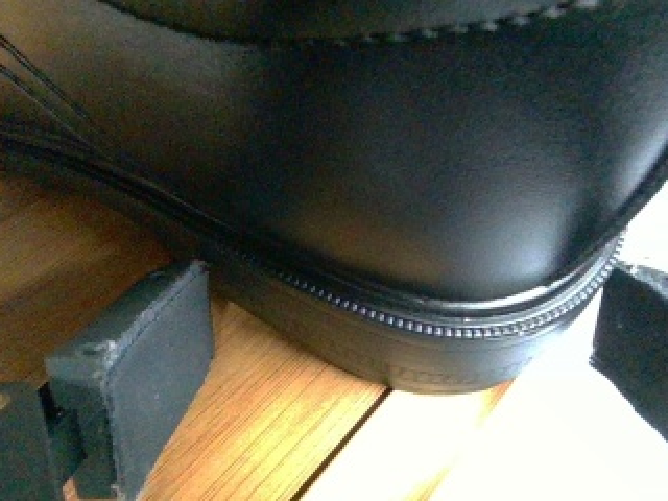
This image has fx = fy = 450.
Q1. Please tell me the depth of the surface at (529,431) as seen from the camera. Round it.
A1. 0.10 meters or so.

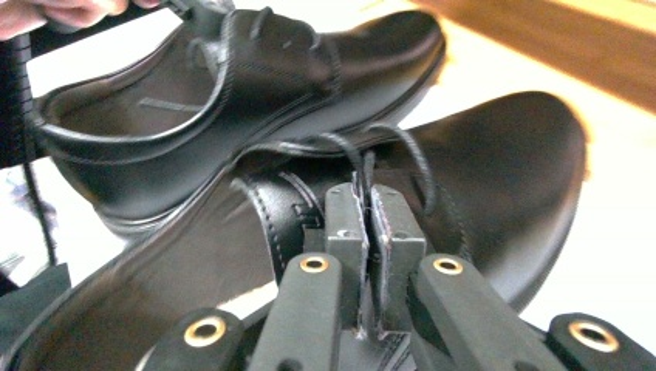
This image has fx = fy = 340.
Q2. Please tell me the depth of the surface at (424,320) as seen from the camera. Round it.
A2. 0.07 meters or so.

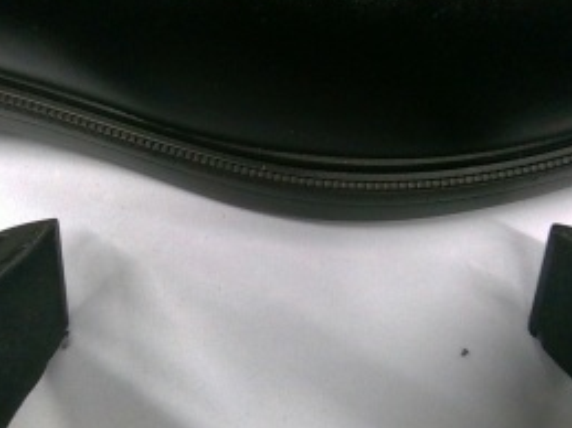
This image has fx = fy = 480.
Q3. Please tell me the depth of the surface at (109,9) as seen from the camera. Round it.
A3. 0.08 meters or so.

